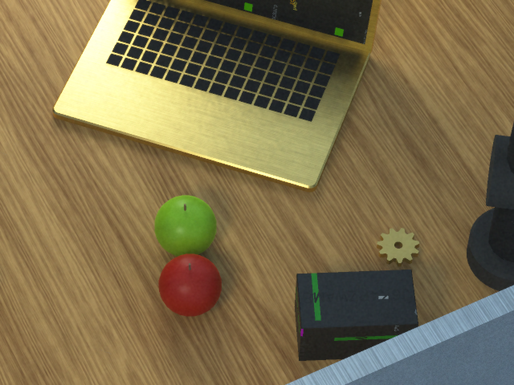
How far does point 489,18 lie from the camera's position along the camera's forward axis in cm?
229.1

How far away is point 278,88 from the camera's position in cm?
220.3

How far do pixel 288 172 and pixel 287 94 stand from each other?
0.12 metres

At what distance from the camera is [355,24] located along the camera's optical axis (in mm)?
2223

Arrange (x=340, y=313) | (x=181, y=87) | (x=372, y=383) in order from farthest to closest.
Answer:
(x=181, y=87) > (x=340, y=313) > (x=372, y=383)

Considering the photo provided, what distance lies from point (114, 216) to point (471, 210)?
1.352ft

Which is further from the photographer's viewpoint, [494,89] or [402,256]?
[494,89]

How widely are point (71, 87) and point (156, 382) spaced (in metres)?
0.41

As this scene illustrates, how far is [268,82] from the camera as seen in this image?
7.245ft

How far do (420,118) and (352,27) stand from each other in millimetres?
140

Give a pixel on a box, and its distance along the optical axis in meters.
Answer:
(352, 311), 1.954 meters

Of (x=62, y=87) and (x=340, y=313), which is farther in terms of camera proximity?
(x=62, y=87)

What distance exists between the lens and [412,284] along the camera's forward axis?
197.6 cm

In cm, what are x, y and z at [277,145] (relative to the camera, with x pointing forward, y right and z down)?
(215.4, 2.4, -5.5)

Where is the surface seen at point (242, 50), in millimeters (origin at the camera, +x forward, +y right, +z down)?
(2238, -17, -174)

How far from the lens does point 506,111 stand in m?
2.21

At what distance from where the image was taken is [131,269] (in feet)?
6.77

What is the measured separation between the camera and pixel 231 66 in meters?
2.22
